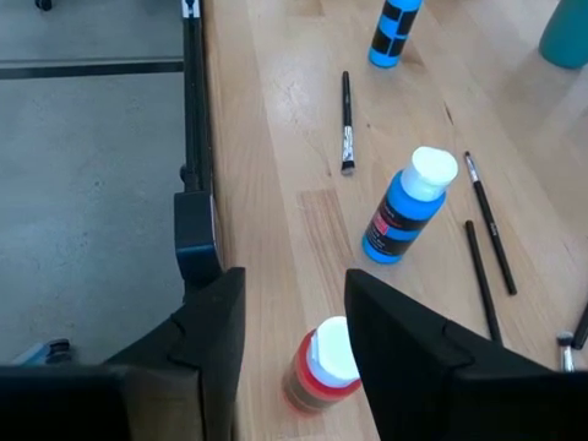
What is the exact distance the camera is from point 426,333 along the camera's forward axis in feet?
0.235

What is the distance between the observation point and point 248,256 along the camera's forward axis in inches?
11.81

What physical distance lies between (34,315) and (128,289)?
0.258 meters

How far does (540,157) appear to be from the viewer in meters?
0.393

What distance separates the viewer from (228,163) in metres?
0.347

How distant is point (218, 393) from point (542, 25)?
62.4 cm

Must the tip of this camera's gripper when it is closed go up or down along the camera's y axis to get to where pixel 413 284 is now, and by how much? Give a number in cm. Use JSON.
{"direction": "down", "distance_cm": 3.0}

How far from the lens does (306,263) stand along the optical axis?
30.2cm

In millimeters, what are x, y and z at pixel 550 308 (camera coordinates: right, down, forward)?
(188, 64, 307)

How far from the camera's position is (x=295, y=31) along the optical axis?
0.465 m

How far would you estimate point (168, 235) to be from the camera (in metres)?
1.245

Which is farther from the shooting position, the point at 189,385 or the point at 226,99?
the point at 226,99

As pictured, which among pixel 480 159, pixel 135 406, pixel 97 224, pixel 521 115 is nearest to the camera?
pixel 135 406

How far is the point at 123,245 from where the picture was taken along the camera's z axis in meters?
1.207

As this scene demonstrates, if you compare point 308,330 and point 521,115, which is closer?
point 308,330

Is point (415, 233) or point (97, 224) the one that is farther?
point (97, 224)

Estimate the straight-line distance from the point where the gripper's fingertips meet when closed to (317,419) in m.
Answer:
0.172

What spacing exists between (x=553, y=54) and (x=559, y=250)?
0.868ft

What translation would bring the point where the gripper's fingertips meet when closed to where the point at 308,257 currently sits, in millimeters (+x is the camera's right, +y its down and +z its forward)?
(8, 11, 196)

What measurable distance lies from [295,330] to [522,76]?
0.392 m

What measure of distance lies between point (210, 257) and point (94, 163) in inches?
51.59

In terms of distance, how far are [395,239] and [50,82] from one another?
1753 millimetres

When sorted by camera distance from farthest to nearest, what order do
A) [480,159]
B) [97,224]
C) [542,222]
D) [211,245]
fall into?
[97,224] → [480,159] → [542,222] → [211,245]

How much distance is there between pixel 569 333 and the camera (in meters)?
0.297

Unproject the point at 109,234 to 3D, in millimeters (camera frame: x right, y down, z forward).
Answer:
(-586, 45, 1221)

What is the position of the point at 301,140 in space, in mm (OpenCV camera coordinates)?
(6, -74, 371)

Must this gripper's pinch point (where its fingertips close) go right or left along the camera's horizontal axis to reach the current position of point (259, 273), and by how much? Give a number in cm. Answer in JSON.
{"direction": "left", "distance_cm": 2.8}
